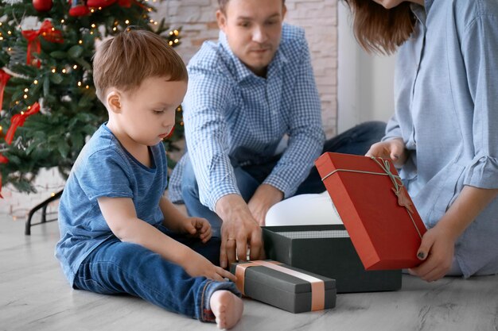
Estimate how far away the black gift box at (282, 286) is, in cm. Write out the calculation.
Edges: (229, 269), (335, 302)
Actual size ≈ 19.6 cm
Size in pixels = sqrt((335 - 229)^2 + (302 - 269)^2) = 111 px
Focal length ≈ 1120 px
Distance = focal length * actual size / size in pixels = 1120 * 19.6 / 111 = 197.8 cm
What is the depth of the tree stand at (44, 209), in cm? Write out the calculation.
Edges: (63, 189), (25, 234)
Actual size ≈ 15.4 cm
Size in pixels = sqrt((63 - 25)^2 + (234 - 189)^2) = 59 px
Distance = focal length * actual size / size in pixels = 1120 * 15.4 / 59 = 292.3 cm
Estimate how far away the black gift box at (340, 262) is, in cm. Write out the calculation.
Edges: (266, 227), (396, 290)
Actual size ≈ 26.9 cm
Size in pixels = sqrt((396 - 266)^2 + (290 - 227)^2) = 144 px
Distance = focal length * actual size / size in pixels = 1120 * 26.9 / 144 = 209.2 cm
